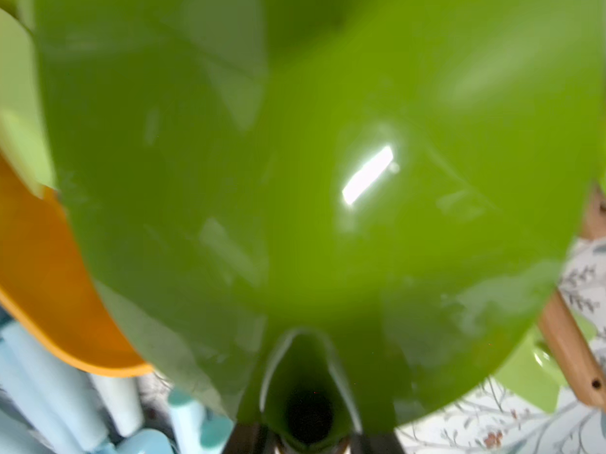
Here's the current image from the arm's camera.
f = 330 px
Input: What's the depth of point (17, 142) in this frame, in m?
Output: Point (17, 142) sits about 0.179 metres away.
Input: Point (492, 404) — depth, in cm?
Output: 26.6 centimetres, roughly.
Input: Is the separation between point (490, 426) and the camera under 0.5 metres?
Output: Yes
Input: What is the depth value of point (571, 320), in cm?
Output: Approximately 21.4 centimetres.
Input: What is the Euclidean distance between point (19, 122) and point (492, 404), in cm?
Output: 36.6 centimetres or so.
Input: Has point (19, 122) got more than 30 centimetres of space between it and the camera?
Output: No
